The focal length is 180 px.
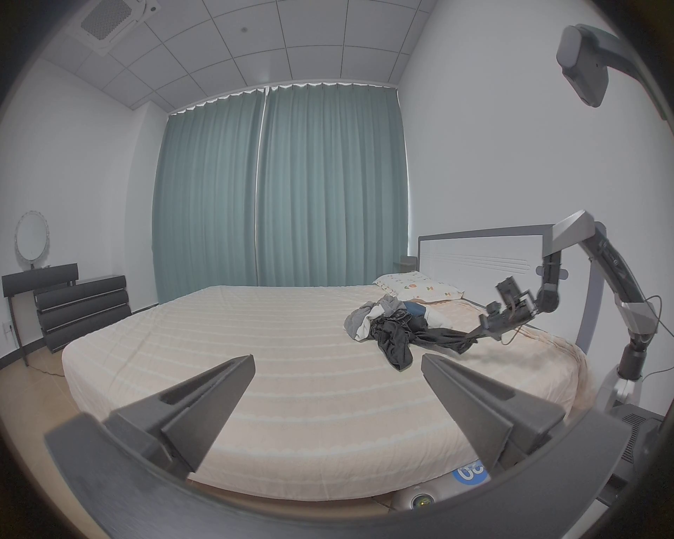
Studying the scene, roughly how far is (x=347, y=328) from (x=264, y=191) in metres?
1.786

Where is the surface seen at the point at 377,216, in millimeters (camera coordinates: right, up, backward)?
(455, 581, -1935)

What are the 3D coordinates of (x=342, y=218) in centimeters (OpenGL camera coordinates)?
(6.1, 54.5, -191.6)

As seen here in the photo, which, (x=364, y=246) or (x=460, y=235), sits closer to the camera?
(x=460, y=235)

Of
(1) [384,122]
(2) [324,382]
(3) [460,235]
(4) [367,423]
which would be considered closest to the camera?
(4) [367,423]

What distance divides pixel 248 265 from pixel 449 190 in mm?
2050

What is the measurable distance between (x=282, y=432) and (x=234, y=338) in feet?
1.541

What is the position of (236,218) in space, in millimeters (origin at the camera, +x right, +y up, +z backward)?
(-1130, 569, -1859)

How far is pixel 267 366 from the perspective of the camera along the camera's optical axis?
48.5cm

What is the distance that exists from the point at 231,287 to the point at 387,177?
198.6cm

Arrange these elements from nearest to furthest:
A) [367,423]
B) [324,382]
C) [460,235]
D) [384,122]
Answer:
1. [367,423]
2. [324,382]
3. [460,235]
4. [384,122]

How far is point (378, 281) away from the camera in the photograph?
1627 mm

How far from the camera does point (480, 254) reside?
872 millimetres

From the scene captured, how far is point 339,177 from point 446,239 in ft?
4.183

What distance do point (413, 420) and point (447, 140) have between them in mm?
1644

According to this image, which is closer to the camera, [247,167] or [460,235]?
[460,235]

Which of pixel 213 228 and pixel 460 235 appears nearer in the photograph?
pixel 460 235

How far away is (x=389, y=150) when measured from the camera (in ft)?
6.017

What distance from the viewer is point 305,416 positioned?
0.319 m

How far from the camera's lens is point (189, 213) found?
1.822m

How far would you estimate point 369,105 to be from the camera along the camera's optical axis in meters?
1.747

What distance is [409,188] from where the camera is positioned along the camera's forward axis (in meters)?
1.842

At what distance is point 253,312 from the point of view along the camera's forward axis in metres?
0.921
